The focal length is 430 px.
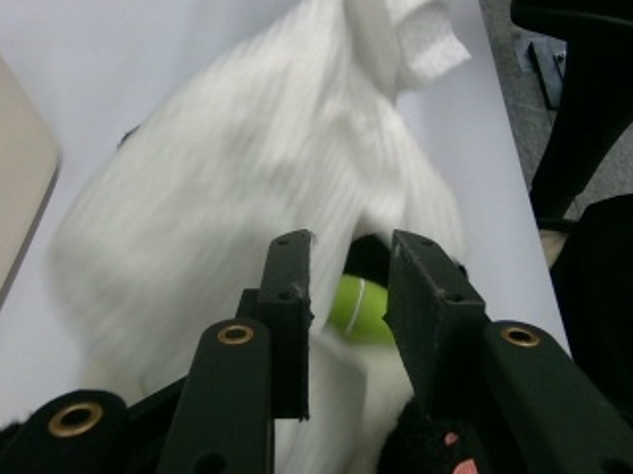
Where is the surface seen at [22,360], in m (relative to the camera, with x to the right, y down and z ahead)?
(-0.156, 0.066, 0.223)

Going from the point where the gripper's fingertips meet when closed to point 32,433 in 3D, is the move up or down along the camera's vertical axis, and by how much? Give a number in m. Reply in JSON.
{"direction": "down", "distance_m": 0.018}

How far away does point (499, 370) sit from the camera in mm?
65

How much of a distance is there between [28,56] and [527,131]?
118.9 cm

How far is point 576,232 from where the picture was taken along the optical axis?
1.283ft

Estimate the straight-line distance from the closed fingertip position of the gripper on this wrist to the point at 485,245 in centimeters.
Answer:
18.2

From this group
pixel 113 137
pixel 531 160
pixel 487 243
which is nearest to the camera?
pixel 487 243

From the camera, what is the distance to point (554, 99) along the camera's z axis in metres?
1.219

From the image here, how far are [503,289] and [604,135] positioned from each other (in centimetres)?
29.3

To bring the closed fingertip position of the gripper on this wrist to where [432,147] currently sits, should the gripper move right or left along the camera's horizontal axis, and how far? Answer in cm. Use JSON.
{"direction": "right", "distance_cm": 7.2}

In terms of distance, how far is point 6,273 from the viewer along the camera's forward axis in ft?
0.777

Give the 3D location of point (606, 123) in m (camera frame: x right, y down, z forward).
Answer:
(0.286, -0.112, 0.423)

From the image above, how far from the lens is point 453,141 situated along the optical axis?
0.306m

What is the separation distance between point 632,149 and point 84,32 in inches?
52.74

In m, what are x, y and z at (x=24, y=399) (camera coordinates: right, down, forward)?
(-0.148, 0.083, 0.214)

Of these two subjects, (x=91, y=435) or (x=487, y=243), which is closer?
(x=91, y=435)

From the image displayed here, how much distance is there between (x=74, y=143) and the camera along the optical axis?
0.292 m

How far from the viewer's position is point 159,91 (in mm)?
318

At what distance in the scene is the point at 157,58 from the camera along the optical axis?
335mm

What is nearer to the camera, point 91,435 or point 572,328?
point 91,435

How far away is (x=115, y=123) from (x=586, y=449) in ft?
1.064

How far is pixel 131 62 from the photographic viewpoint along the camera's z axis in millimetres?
332

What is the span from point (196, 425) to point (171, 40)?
0.362 meters

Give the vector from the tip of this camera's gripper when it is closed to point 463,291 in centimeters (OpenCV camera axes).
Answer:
(1.8, 0.4, -3.4)

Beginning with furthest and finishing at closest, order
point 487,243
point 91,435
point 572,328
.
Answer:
point 572,328
point 487,243
point 91,435

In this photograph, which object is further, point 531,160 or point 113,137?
point 531,160

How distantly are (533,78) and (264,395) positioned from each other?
4.881ft
